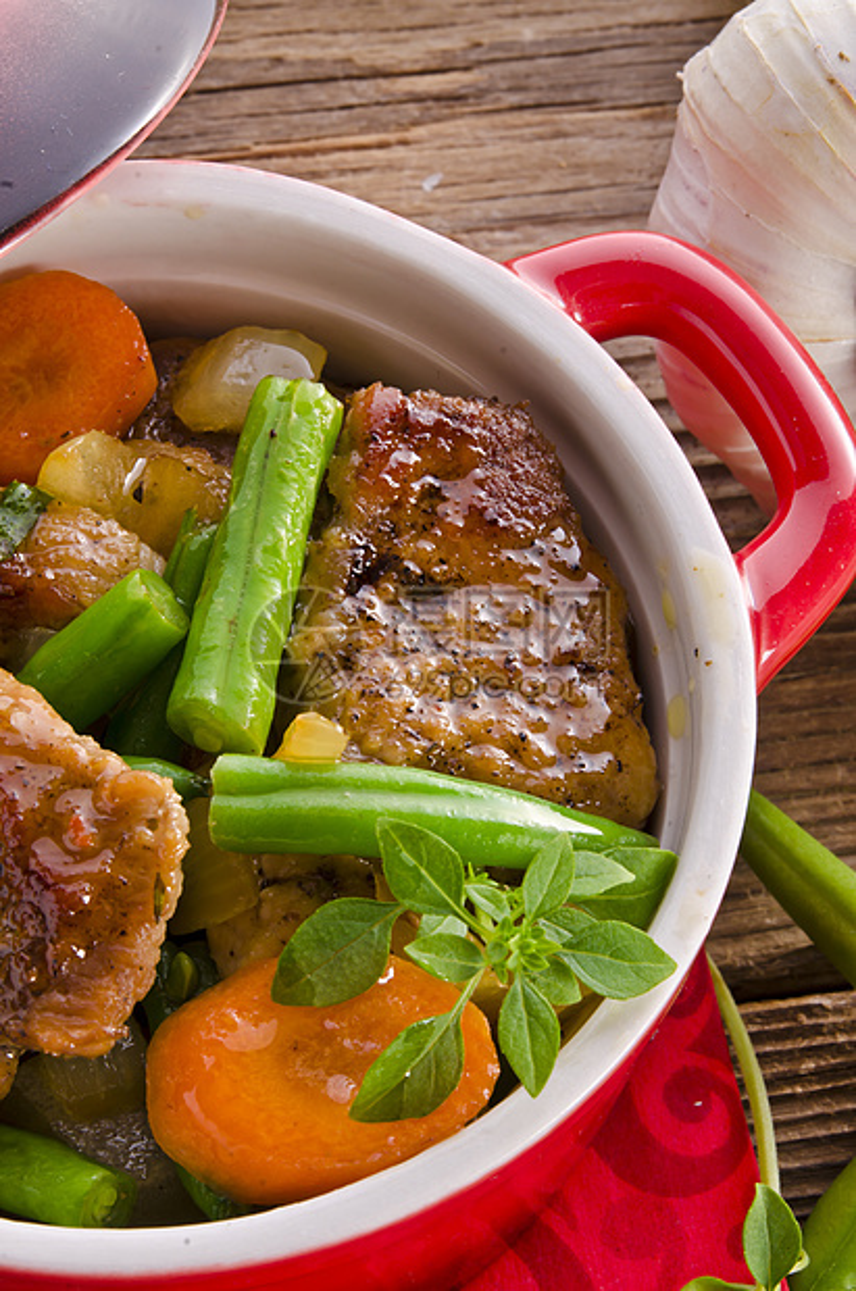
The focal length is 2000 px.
Hey, how wide's the orange carrot piece at (298, 1085)? Reply in plain English. -> My estimate is 2.6 cm.
Please, the length of the chopped onion piece at (240, 373)? Reply in plain English. -> I'd say 2.1 cm.
Determine the physical width of the green bean at (386, 792). Reply in plain English. -> Roughly 1.0 cm.
